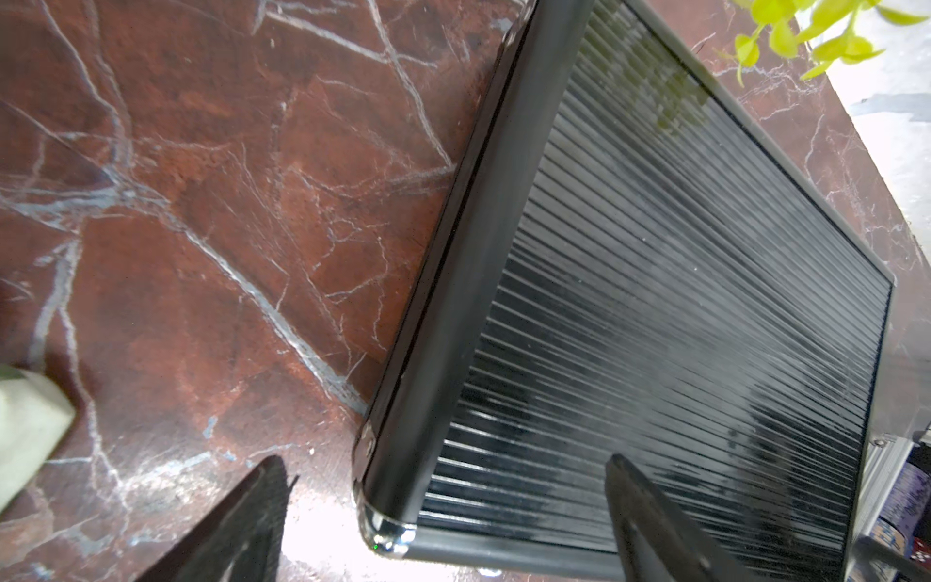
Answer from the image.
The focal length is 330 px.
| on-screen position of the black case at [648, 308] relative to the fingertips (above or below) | above |
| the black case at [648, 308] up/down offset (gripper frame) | up: 0.8 inches |
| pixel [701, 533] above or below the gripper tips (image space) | below |
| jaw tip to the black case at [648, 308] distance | 3.7 inches |
